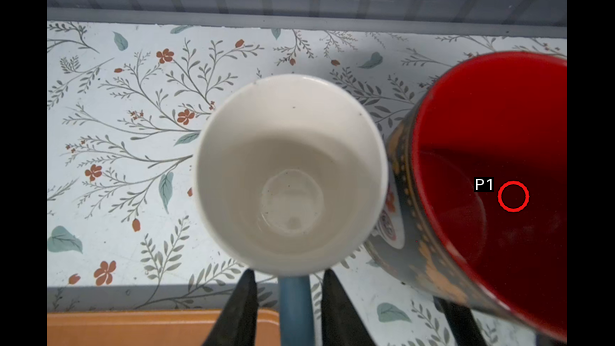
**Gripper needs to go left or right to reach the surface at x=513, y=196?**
Right

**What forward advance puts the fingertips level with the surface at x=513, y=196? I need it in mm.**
Approximately 62 millimeters

